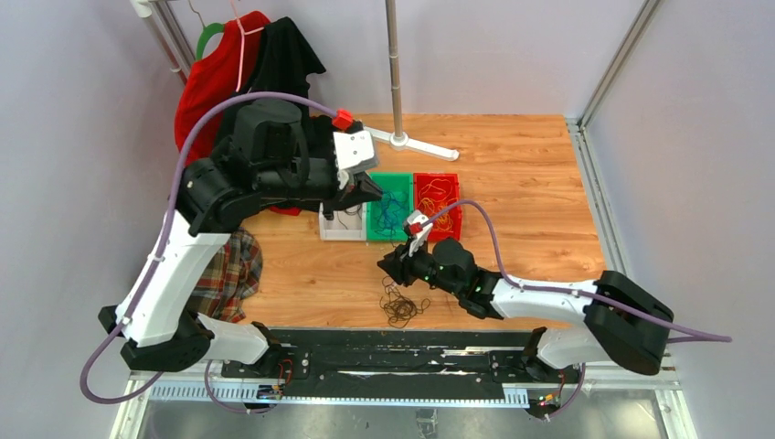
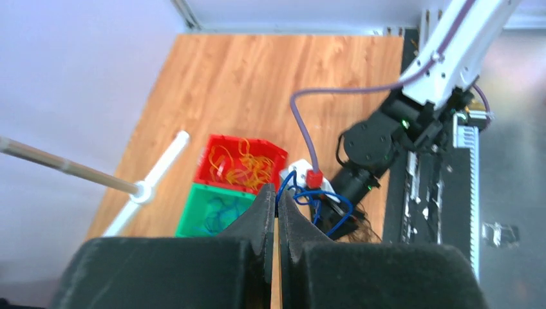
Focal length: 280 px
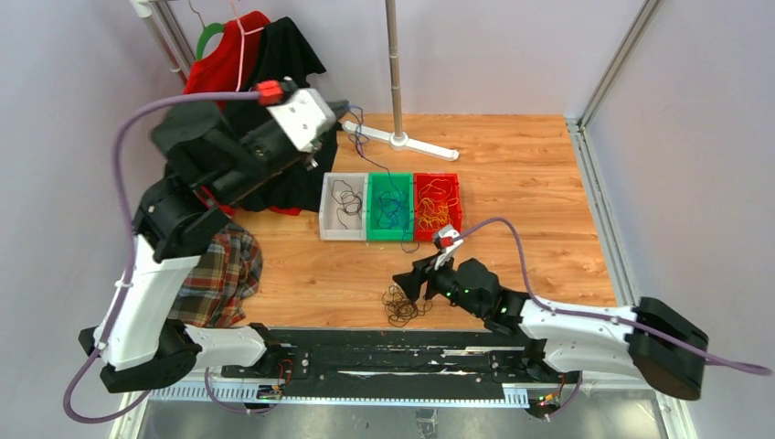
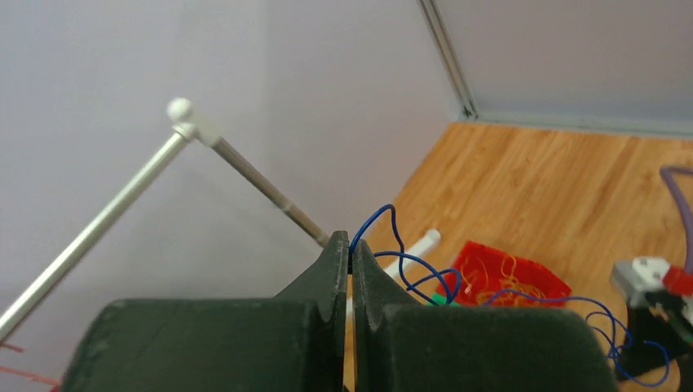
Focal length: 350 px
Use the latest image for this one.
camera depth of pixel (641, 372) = 390 mm.
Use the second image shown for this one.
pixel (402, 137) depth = 381 mm.
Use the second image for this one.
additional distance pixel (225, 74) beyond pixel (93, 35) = 158 mm.
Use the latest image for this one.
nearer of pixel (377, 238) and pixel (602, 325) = Pixel (602, 325).
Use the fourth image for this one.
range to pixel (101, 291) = 571 mm.
